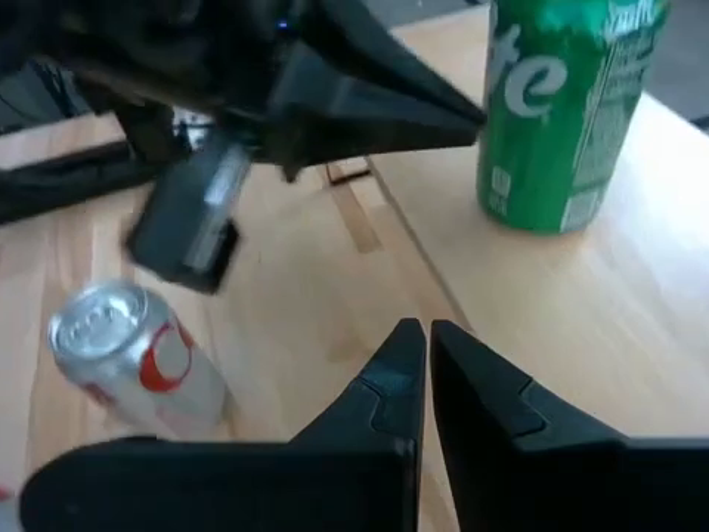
Would turning the camera left swing it toward or away from the Diet Coke? Answer: Toward.
If the camera pans right, does the Diet Coke leave the frame earlier or later than whatever is at the centre right now? Answer: Earlier.
